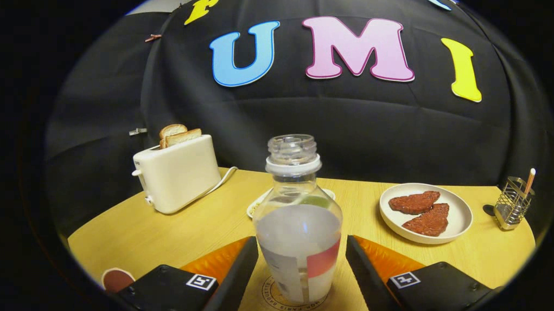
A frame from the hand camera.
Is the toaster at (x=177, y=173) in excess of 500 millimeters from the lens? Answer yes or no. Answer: no
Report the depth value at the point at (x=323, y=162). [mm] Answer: ~541 millimeters
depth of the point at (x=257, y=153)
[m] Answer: ~0.623 meters
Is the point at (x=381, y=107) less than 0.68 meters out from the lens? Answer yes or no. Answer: yes
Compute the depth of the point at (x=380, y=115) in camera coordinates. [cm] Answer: ~43.7 centimeters
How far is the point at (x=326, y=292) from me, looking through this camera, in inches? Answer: ~4.7 inches
